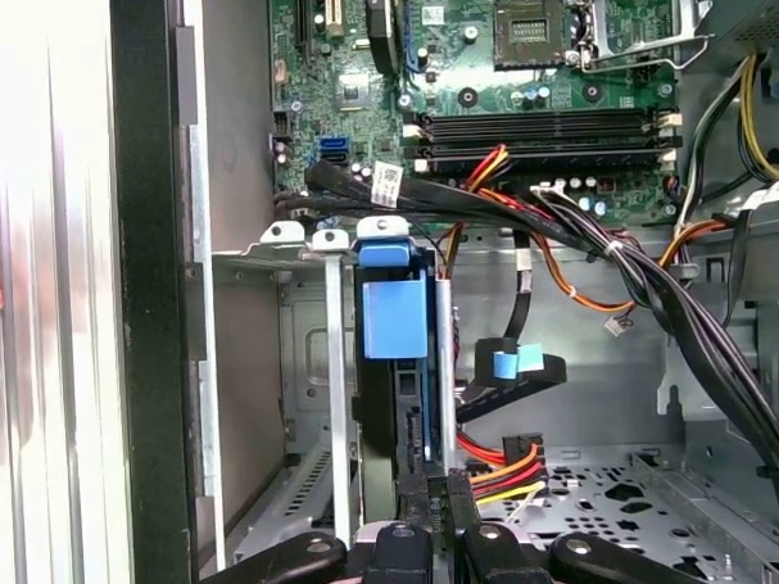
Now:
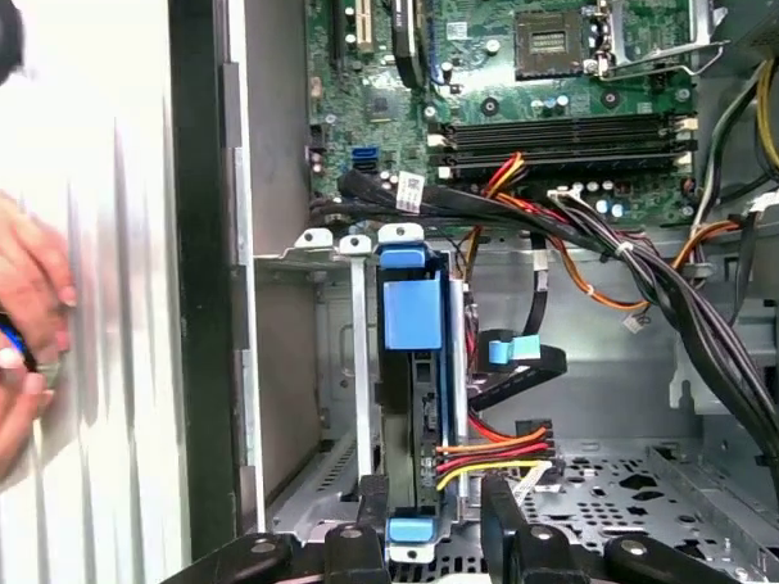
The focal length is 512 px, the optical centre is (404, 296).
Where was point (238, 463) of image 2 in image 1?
[193, 494]
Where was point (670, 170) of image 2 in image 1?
[653, 167]
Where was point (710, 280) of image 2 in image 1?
[695, 281]
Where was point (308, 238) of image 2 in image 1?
[276, 232]
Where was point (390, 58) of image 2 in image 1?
[362, 42]
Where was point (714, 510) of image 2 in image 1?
[709, 522]
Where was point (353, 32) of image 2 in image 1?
[322, 13]
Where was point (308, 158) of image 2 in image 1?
[272, 147]
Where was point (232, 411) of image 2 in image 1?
[187, 433]
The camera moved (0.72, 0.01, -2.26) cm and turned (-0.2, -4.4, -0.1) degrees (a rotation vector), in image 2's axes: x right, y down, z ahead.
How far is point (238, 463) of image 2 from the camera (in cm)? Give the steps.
In image 1: (193, 494)
Lens distortion: small
Corrected for the turn = (193, 494) rotated by (0.2, 4.4, 0.1) degrees = (238, 486)
Shift in y = 486 − 463 = 23 px
Pixels from centre = 486 − 296 = 190 px
Depth = (focal length × move down − pixels from centre × move ahead) ÷ shift = (512 × 0.01 − 190 × (-2.26)) ÷ 23 = (5.12 − (-429.4)) ÷ 23 = 434.52 ÷ 23 = 18.9 cm
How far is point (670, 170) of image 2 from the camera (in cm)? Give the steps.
In image 1: (653, 167)
Lens distortion: small
Corrected for the turn = (653, 167) rotated by (0.2, 4.4, 0.1) degrees = (704, 160)
Shift in x = 704 − 670 = 34 px
Pixels from centre = 704 − 404 = 300 px
Depth = (focal length × move right − pixels from centre × move ahead) ÷ shift = (512 × 0.72 − 300 × (-2.26)) ÷ 34 = (368.64 − (-678)) ÷ 34 = 1046.64 ÷ 34 = 30.8 cm
